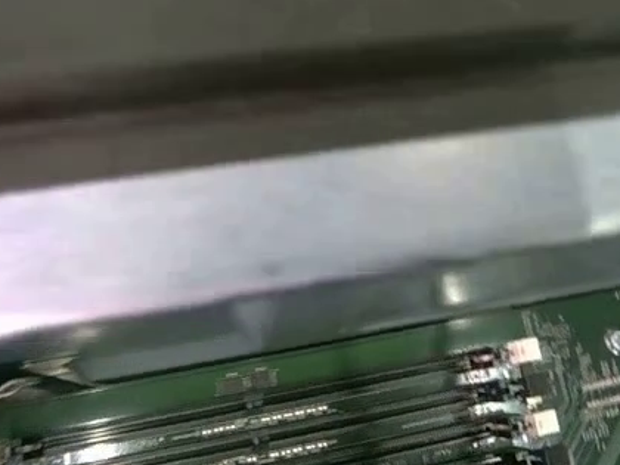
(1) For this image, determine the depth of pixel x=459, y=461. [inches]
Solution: 6.7
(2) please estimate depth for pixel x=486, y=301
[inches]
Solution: 6.6
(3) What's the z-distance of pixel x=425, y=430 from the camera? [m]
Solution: 0.171
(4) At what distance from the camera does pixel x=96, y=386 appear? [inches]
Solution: 6.6
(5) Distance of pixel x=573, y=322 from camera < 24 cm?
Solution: Yes
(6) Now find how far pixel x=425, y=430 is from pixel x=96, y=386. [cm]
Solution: 9.8
